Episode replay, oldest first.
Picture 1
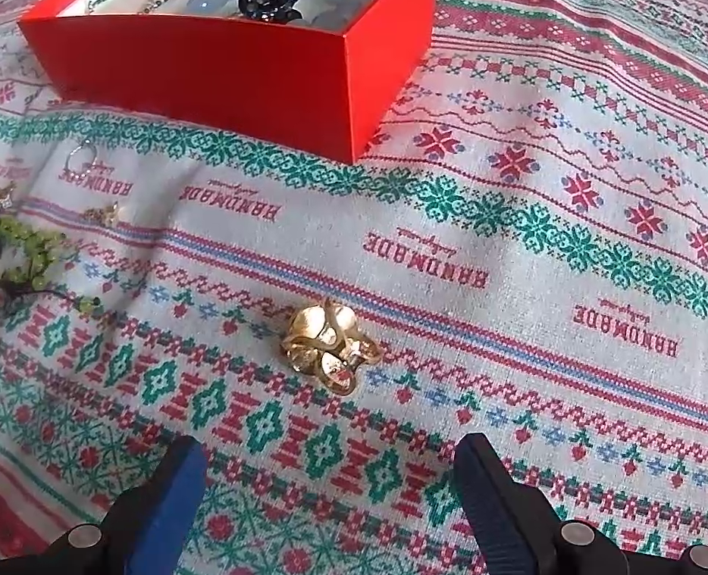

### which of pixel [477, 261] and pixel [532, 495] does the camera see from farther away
Pixel [477, 261]

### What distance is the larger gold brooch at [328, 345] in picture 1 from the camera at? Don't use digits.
Thirteen centimetres

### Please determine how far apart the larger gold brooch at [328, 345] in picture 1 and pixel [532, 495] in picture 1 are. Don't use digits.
Seven centimetres

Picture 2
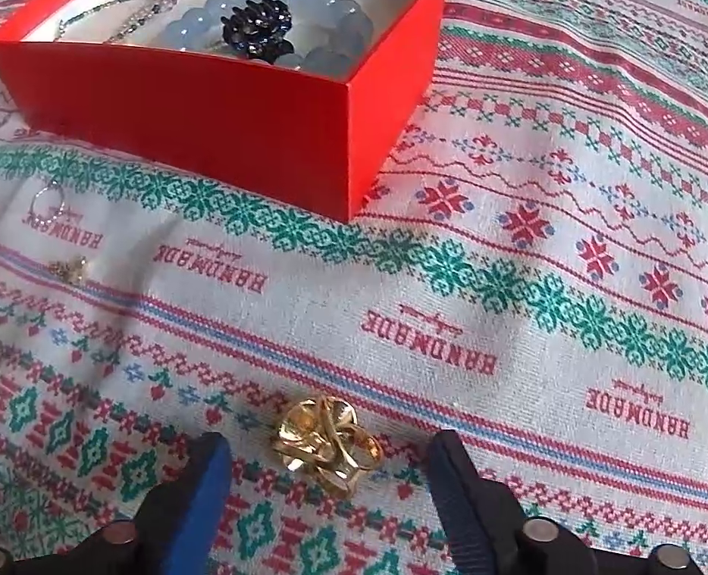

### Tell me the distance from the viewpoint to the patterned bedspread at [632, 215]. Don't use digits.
Sixteen centimetres

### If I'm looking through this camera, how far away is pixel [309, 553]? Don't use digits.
Ten centimetres

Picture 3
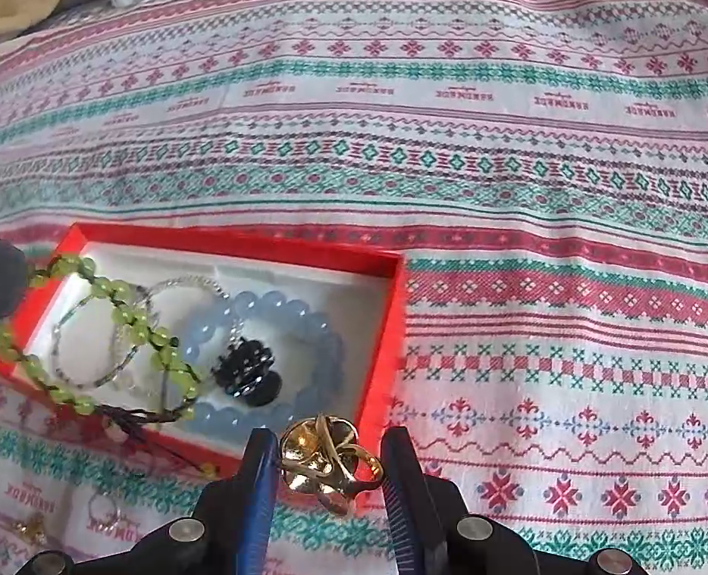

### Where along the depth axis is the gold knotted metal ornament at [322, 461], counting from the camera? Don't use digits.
Eleven centimetres

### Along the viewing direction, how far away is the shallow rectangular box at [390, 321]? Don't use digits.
Seventeen centimetres

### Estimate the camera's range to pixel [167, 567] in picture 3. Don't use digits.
Six centimetres

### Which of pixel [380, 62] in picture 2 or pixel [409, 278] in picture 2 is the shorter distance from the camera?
Pixel [380, 62] in picture 2

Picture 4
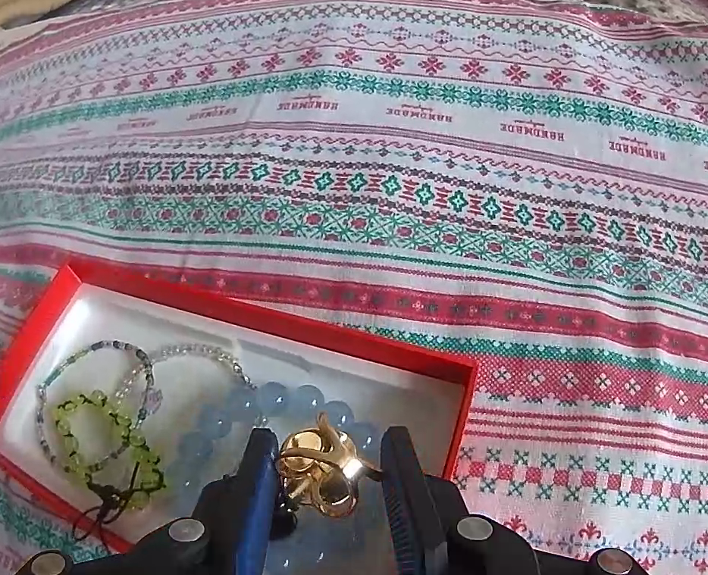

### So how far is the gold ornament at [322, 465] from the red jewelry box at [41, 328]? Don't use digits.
Fourteen centimetres

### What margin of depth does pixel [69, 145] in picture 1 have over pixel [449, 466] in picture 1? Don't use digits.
Six centimetres

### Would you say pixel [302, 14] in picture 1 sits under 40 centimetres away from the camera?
Yes

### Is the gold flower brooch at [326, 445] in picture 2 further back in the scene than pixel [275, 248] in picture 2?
No

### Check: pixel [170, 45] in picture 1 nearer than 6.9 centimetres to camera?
No

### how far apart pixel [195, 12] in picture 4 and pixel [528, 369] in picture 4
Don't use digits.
Forty centimetres

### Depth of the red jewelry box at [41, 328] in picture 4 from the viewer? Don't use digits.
Seventeen centimetres

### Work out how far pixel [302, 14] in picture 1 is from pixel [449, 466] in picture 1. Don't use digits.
Seventeen centimetres

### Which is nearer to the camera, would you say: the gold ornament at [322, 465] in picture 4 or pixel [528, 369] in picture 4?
The gold ornament at [322, 465] in picture 4

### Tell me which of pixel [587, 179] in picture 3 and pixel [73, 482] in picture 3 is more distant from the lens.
Pixel [587, 179] in picture 3

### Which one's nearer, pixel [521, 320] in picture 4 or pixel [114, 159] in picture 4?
Pixel [521, 320] in picture 4

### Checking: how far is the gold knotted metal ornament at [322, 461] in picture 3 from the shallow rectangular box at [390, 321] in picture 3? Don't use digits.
Seven centimetres

